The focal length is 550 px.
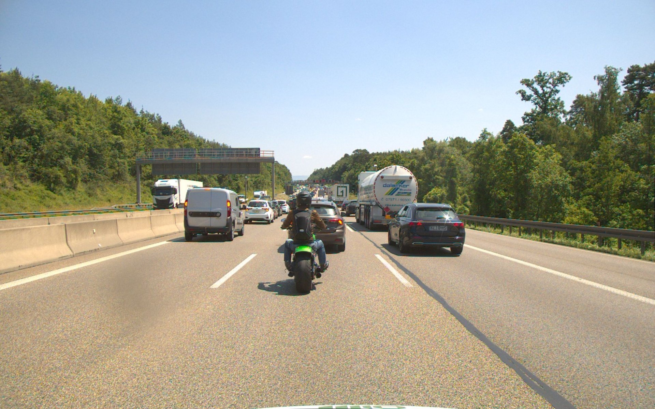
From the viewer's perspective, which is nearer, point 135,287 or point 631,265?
point 135,287

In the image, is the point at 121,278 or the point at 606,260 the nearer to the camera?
the point at 121,278

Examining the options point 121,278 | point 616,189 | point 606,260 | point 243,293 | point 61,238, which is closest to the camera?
point 243,293

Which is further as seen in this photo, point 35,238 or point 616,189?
point 616,189

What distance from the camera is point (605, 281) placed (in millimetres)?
10755

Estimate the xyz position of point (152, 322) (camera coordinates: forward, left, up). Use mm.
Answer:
(6863, 2249, -1440)

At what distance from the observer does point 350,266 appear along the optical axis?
12.9 metres

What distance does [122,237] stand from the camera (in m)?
17.7

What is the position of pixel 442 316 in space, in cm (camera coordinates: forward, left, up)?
(739, -148, -148)

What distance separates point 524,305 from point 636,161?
147 feet

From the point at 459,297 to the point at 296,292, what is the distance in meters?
2.67

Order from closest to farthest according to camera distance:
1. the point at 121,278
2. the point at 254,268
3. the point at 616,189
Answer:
the point at 121,278 < the point at 254,268 < the point at 616,189

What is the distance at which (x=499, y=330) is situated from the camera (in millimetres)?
6633

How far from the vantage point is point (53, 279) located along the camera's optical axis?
1050 centimetres

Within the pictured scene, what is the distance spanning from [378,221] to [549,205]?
2168cm

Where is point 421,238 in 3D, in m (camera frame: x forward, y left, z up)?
(15.52, -2.49, -0.99)

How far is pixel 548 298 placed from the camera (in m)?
8.87

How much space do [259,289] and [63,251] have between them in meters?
6.76

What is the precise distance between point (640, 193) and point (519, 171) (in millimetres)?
20719

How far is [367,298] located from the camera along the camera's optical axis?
8.73 meters

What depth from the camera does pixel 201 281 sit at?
10323mm

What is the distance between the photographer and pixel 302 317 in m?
7.29

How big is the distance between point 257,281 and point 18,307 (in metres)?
3.97
